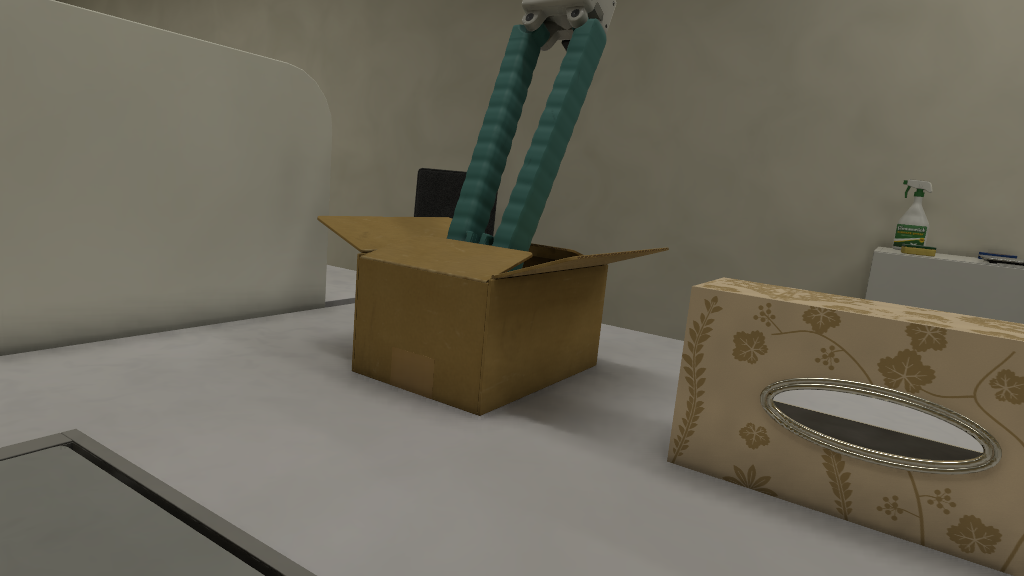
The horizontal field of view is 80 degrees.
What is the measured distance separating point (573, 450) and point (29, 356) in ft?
1.54

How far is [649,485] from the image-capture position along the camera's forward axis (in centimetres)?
39.3

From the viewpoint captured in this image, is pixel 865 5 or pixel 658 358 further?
pixel 865 5

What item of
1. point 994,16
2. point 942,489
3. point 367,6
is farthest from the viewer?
point 367,6

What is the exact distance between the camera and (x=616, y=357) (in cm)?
69.4

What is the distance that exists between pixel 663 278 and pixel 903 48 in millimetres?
1343

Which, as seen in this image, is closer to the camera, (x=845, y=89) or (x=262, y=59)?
(x=262, y=59)

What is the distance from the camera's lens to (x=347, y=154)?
411.2 centimetres

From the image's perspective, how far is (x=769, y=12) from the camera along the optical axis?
2.65m

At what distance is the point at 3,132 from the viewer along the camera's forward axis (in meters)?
0.50

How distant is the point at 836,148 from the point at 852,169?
0.11 metres

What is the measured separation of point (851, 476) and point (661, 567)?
0.14 m

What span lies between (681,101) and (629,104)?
0.854ft

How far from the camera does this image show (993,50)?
2261 mm

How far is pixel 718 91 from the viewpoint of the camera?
110.06 inches

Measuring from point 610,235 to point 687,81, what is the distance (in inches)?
32.09

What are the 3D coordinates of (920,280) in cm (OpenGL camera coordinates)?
(137.7, 2.5, -206.1)

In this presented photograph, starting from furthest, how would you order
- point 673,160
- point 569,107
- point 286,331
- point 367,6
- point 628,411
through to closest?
point 367,6
point 673,160
point 286,331
point 569,107
point 628,411

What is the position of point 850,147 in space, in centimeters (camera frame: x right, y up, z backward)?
(140.3, 58.2, -253.5)

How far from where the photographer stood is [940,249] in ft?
7.88

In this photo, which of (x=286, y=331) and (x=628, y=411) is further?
(x=286, y=331)

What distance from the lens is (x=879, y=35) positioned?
8.024 ft

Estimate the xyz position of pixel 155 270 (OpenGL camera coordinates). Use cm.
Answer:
(-36.4, 1.8, -62.4)
